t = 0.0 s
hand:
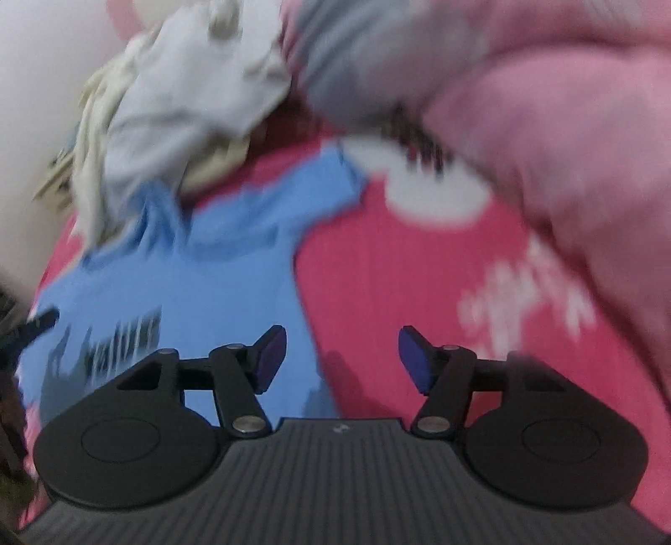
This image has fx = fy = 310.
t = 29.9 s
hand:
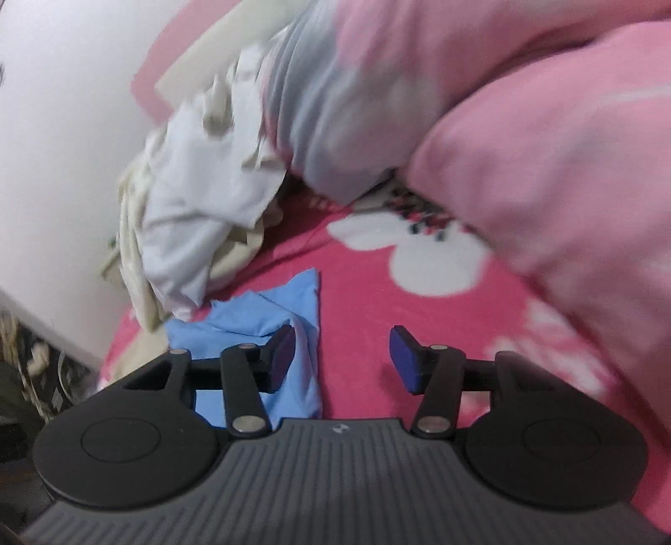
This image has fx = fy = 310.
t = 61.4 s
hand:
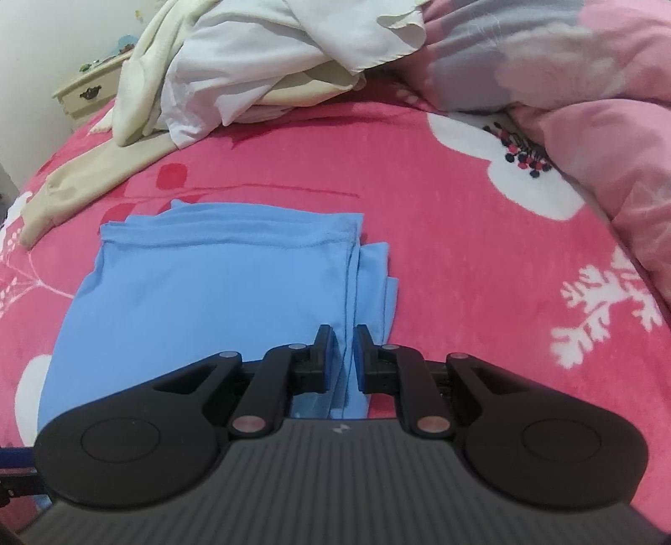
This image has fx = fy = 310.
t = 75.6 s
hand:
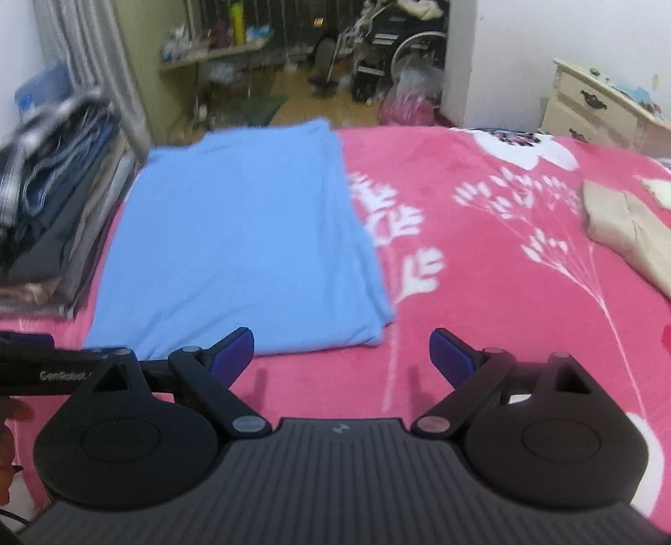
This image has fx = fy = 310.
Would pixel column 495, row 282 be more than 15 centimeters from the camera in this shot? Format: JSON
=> {"result": true}
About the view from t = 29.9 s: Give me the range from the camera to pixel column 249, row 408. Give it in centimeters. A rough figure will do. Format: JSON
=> {"result_cm": 6}
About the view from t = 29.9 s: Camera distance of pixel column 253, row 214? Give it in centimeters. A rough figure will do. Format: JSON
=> {"result_cm": 32}
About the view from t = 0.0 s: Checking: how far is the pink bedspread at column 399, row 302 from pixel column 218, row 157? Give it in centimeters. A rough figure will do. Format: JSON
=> {"result_cm": 24}
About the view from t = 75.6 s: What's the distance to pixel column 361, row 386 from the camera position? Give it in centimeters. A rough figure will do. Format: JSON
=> {"result_cm": 16}
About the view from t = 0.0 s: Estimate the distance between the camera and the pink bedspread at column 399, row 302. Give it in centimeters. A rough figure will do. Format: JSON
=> {"result_cm": 17}
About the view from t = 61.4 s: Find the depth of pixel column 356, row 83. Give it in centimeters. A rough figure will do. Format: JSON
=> {"result_cm": 29}
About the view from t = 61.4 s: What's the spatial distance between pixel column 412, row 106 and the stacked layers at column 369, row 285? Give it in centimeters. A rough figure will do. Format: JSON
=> {"result_cm": 24}
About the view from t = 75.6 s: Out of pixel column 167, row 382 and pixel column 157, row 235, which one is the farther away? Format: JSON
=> {"result": "pixel column 157, row 235"}
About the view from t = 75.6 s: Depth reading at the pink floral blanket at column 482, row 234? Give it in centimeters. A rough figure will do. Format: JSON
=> {"result_cm": 24}
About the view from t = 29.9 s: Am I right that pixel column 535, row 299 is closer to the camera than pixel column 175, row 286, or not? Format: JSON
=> {"result": true}
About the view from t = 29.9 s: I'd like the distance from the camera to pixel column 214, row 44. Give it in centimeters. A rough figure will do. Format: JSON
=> {"result_cm": 82}
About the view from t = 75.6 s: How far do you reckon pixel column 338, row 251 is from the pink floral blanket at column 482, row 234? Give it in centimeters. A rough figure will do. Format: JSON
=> {"result_cm": 12}
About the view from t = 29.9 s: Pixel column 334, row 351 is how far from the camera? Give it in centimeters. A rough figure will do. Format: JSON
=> {"result_cm": 23}
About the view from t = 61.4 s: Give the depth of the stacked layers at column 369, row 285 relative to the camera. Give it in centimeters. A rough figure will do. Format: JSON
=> {"result_cm": 14}
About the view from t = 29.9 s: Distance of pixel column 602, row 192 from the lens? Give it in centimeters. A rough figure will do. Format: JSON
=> {"result_cm": 9}
